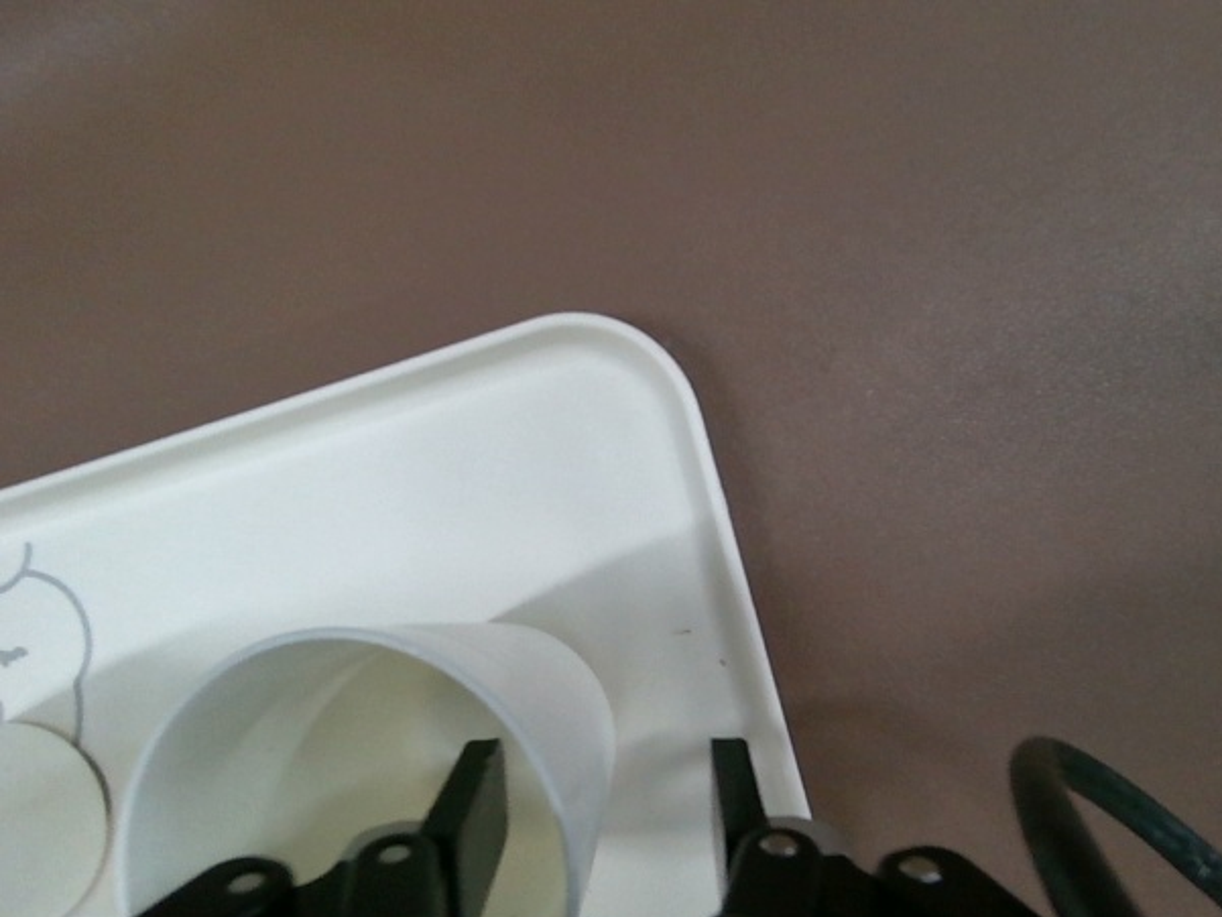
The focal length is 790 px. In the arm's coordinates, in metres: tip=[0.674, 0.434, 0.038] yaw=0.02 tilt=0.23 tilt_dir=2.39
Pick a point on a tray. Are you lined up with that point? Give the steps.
Tray: pixel (521, 476)
Going straight down, the gripper lands at: (603, 777)
Error right in the image ≈ -0.028 m
Error up in the image ≈ 0.066 m
Image right, in the arm's axes = (cos(yaw), sin(yaw)) = (cos(0.02), sin(0.02)) = (1.000, 0.020)
Image up, in the arm's axes = (-sin(yaw), cos(yaw)) = (-0.020, 1.000)
Move = error right · image right + error up · image up = -0.028 · (1.000, 0.020) + 0.066 · (-0.020, 1.000) = (-0.029, 0.065) m
Target = tip + move = (0.674, 0.434) + (-0.029, 0.065) = (0.645, 0.499) m
Distance to move = √((-0.029)² + 0.065²) = 0.071 m
Lined up (within 0.02 m)? 0.071 ≥ 0.02, so no
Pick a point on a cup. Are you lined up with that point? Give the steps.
Cup: pixel (328, 732)
Going straight down, the gripper lands at: (603, 777)
Error right in the image ≈ -0.066 m
Error up in the image ≈ 0.006 m
Image right, in the arm's axes = (cos(yaw), sin(yaw)) = (cos(0.02), sin(0.02)) = (1.000, 0.020)
Image up, in the arm's axes = (-sin(yaw), cos(yaw)) = (-0.020, 1.000)
Move = error right · image right + error up · image up = -0.066 · (1.000, 0.020) + 0.006 · (-0.020, 1.000) = (-0.066, 0.005) m
Target = tip + move = (0.674, 0.434) + (-0.066, 0.005) = (0.608, 0.439) m
Distance to move = √((-0.066)² + 0.005²) = 0.066 m
Lined up (within 0.02 m)? 0.066 ≥ 0.02, so no
